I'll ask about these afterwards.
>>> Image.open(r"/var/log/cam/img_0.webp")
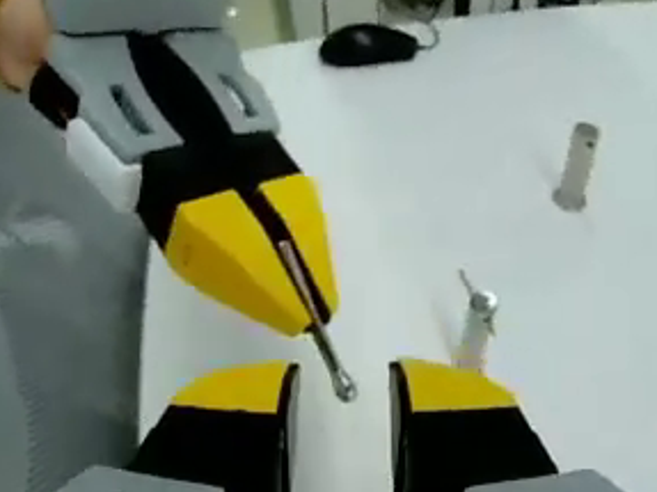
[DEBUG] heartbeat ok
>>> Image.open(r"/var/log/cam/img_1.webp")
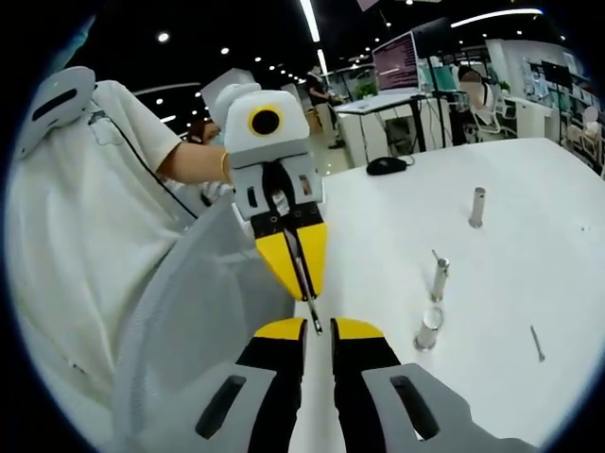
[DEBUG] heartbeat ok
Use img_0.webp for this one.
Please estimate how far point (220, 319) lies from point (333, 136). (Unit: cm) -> 19.9 centimetres
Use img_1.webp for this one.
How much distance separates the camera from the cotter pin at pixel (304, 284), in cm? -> 12.0 centimetres
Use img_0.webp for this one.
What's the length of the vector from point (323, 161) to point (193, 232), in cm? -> 27.3 centimetres
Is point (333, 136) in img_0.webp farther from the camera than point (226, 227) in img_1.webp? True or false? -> true
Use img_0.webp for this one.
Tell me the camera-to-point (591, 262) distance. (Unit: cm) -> 29.1 centimetres
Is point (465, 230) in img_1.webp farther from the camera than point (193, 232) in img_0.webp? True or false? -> true
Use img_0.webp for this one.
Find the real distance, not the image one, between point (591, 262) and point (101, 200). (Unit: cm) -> 34.5 centimetres
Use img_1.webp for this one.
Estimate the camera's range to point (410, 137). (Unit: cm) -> 213.0 centimetres
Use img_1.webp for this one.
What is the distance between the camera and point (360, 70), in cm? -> 395.7 centimetres
